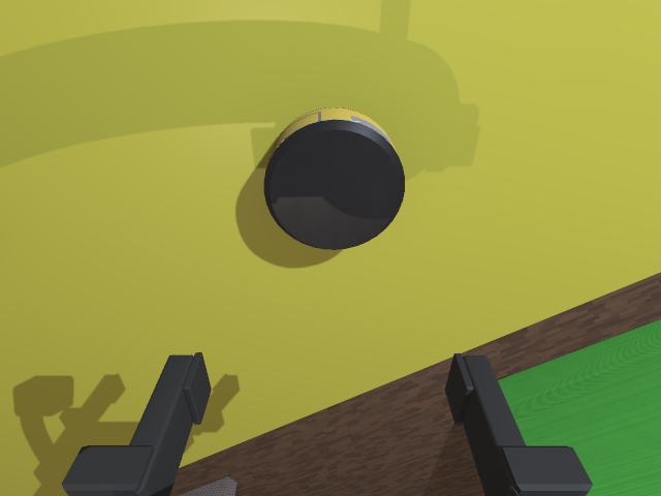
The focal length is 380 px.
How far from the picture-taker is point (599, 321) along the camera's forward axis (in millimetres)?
1496

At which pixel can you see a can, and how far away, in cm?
(334,179), 22.3 cm

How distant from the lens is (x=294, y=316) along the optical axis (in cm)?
33.1

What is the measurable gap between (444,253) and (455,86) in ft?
0.402

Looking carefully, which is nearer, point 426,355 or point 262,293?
point 262,293

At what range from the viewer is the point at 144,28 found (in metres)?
0.209

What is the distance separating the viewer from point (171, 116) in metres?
0.235

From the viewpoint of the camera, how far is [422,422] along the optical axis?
72.52 inches

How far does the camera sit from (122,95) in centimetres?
22.7

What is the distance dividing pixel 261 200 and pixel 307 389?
0.695ft

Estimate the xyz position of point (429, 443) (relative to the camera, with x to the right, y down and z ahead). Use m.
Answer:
(0.500, 0.992, 1.951)

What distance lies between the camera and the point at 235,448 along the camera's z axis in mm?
1926

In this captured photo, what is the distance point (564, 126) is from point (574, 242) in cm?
9.7

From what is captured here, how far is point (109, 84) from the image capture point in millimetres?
224

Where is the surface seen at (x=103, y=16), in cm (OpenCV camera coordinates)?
(-12.1, -12.3, 20.5)

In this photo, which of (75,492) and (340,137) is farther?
(340,137)

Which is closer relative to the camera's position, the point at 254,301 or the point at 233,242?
the point at 233,242

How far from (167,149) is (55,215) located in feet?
0.330
